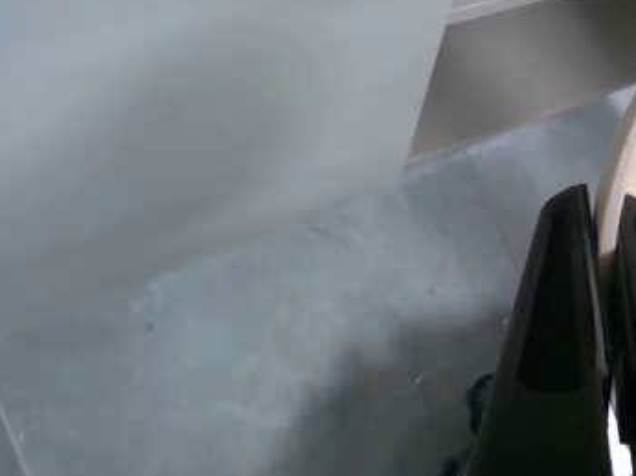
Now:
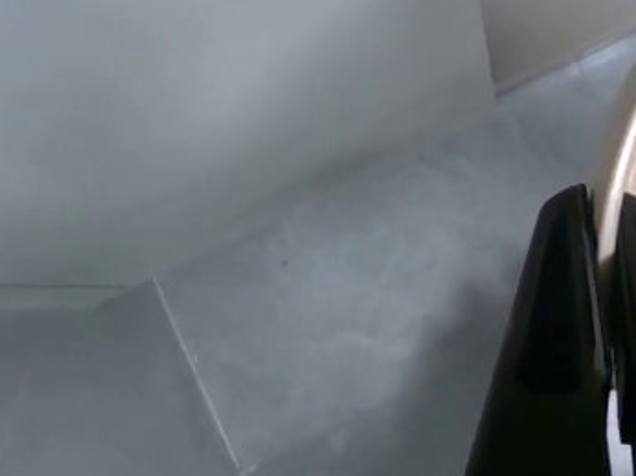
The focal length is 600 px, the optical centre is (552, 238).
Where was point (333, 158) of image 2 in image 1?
[245, 220]
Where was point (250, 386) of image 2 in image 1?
[92, 465]
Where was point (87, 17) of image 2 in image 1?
[129, 77]
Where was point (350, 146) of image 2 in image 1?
[265, 208]
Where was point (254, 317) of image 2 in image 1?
[106, 385]
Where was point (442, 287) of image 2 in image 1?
[324, 354]
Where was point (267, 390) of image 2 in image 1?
[113, 468]
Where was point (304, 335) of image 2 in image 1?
[165, 405]
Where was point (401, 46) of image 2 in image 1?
[352, 125]
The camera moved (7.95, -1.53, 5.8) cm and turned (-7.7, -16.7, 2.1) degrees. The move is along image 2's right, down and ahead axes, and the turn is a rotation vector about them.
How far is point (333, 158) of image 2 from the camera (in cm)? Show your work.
In image 1: (245, 220)
Lens distortion: small
Corrected for the turn = (245, 220) rotated by (7.7, 16.7, -2.1) degrees = (438, 151)
Disparity in x = 438 - 333 = 105 px
Pixels from centre = 438 - 552 = -114 px
Depth = (focal length × move right - pixels from centre × move ahead) / disparity = (600 × 7.95 - (-114) × 5.8) / 105 = (4770 - (-661.2)) / 105 = 5431.2 / 105 = 51.7 cm
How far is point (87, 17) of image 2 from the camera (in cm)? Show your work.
In image 1: (129, 77)
Lens distortion: small
Corrected for the turn = (129, 77) rotated by (7.7, 16.7, -2.1) degrees = (334, 28)
Disparity in x = 334 - 87 = 247 px
Pixels from centre = 334 - 552 = -218 px
Depth = (focal length × move right - pixels from centre × move ahead) / disparity = (600 × 7.95 - (-218) × 5.8) / 247 = (4770 - (-1264.4)) / 247 = 6034.4 / 247 = 24.4 cm
